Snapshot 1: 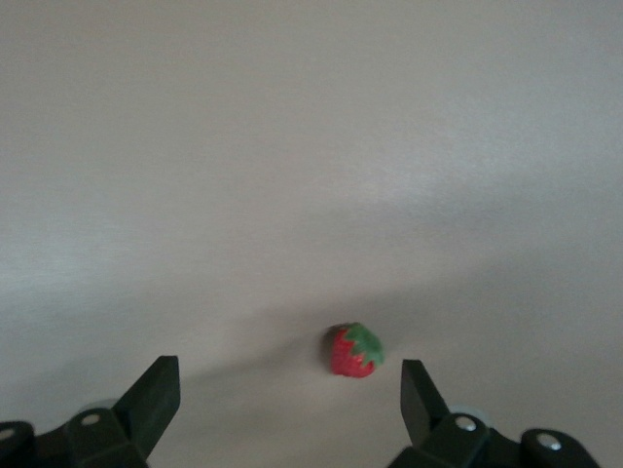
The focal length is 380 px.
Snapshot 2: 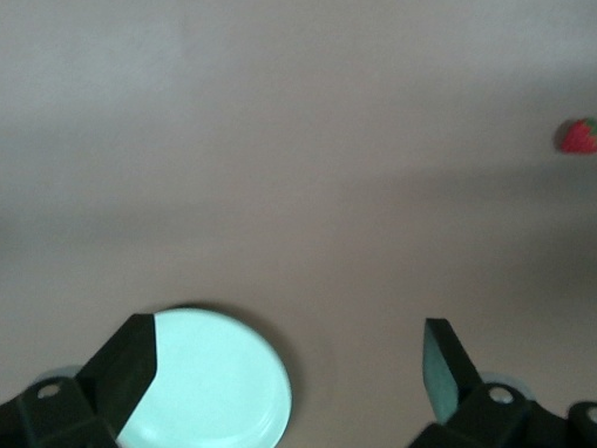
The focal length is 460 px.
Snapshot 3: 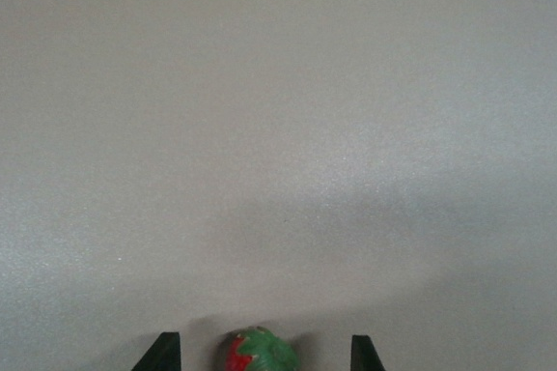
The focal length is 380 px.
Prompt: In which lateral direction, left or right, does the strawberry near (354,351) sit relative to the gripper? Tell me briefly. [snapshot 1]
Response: Right, that's it.

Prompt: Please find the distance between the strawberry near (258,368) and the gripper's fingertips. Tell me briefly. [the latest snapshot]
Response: 0.7 inches away.

